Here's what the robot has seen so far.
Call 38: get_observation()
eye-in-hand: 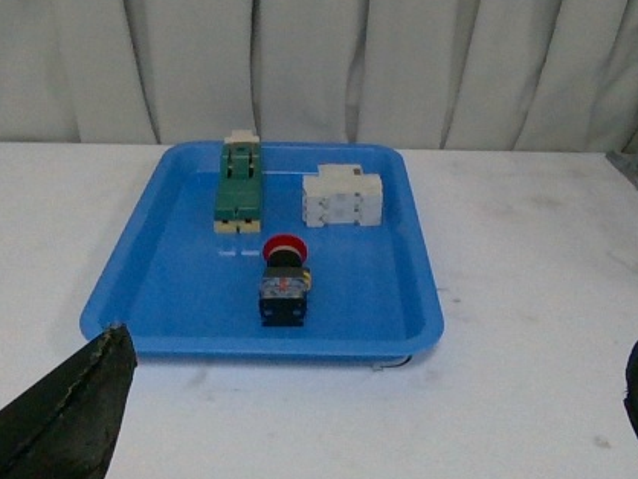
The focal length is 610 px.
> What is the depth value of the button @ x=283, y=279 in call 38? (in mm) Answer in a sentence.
The scene depth at the button @ x=283, y=279 in call 38 is 482 mm.
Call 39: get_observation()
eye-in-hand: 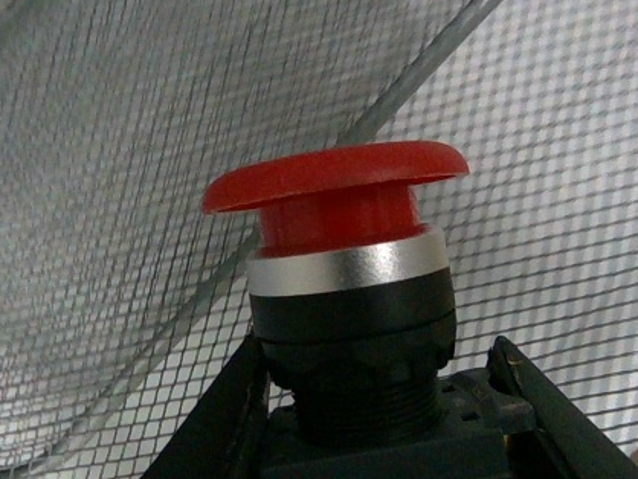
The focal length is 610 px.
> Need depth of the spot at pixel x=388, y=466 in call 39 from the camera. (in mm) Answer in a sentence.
In camera coordinates, the spot at pixel x=388, y=466 in call 39 has a depth of 76 mm.
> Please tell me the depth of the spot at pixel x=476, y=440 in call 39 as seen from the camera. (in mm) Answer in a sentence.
Relative to the camera, the spot at pixel x=476, y=440 in call 39 sits at a depth of 76 mm.
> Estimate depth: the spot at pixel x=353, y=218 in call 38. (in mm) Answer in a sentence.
The z-distance from the camera to the spot at pixel x=353, y=218 in call 38 is 603 mm.
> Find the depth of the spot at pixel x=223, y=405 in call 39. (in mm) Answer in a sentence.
The picture puts the spot at pixel x=223, y=405 in call 39 at a depth of 80 mm.
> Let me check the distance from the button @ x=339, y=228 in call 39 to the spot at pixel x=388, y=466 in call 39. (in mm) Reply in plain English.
Straight-line distance, the button @ x=339, y=228 in call 39 to the spot at pixel x=388, y=466 in call 39: 30 mm.
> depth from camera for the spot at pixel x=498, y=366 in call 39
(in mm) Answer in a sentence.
From the look of it, the spot at pixel x=498, y=366 in call 39 is 92 mm from the camera.
